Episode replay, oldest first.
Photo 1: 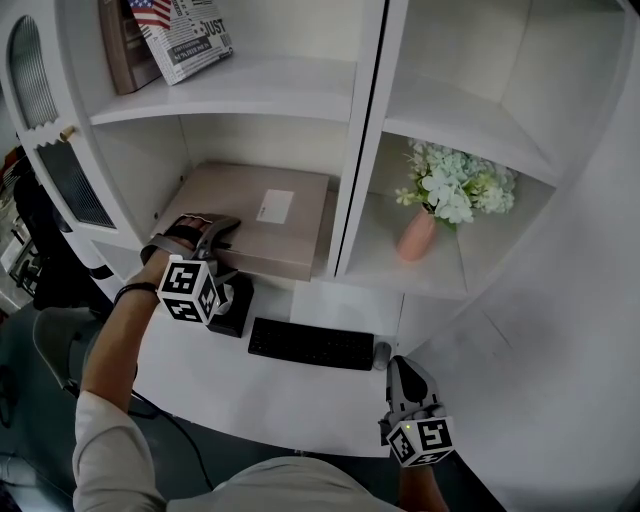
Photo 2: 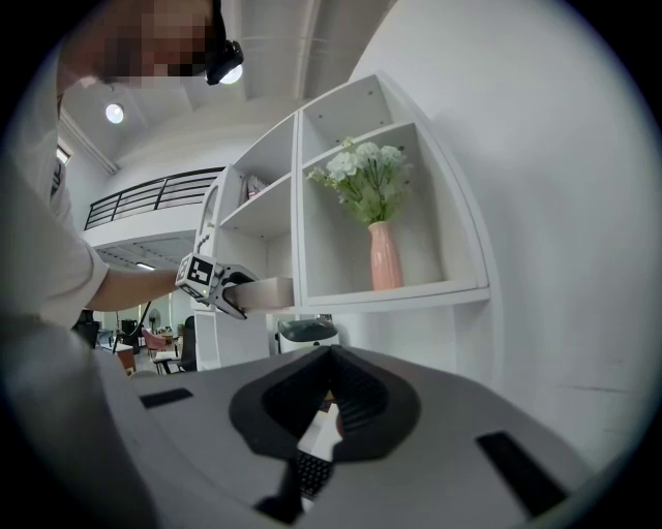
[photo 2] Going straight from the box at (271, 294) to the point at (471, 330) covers 39.8 centimeters.
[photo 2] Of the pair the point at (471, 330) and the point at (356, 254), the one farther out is the point at (356, 254).
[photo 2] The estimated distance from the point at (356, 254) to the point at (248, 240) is 46.9 centimeters.
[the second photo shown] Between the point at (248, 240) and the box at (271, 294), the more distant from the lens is the point at (248, 240).
